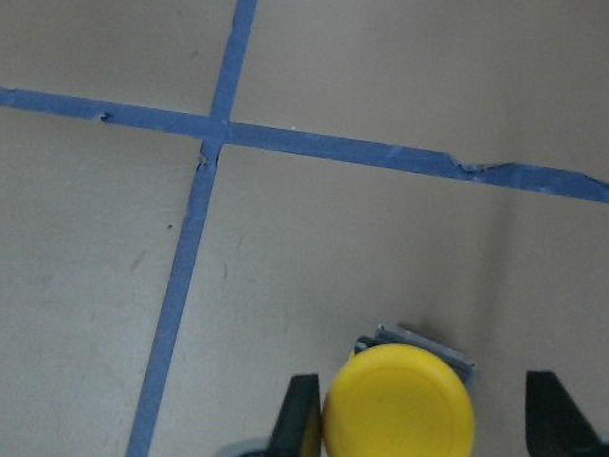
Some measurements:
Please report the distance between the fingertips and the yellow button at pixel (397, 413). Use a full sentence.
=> The straight-line distance between the gripper tips and the yellow button at pixel (397, 413) is 0.7 cm.
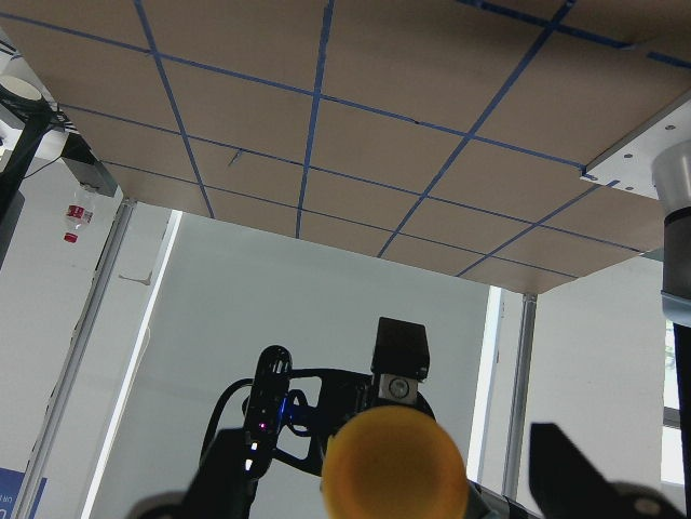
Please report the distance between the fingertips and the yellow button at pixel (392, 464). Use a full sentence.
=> The straight-line distance between the gripper tips and the yellow button at pixel (392, 464) is 1.5 cm.
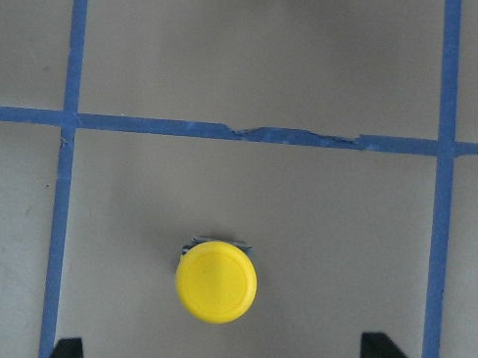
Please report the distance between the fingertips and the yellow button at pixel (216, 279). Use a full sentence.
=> The straight-line distance between the gripper tips and the yellow button at pixel (216, 279) is 8.9 cm.
